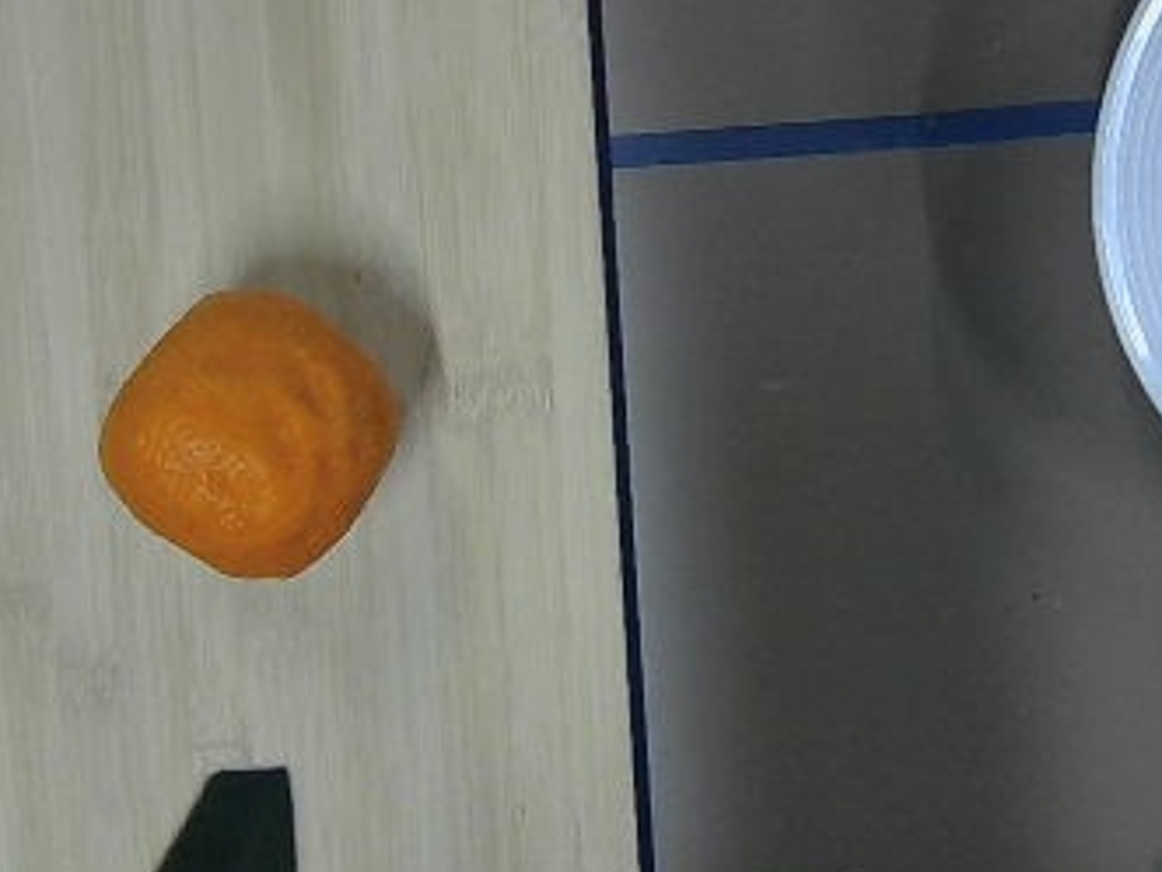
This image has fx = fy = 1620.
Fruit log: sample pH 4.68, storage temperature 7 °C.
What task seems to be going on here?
Picking up a fruit
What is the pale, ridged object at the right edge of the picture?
Part of a round white dish
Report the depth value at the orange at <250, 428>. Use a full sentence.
Along the camera's viewing axis, the orange at <250, 428> is 42.8 centimeters out.
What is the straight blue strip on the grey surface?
Probably a strip of tape
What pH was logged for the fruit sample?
The logged pH of the fruit sample was 4.68.
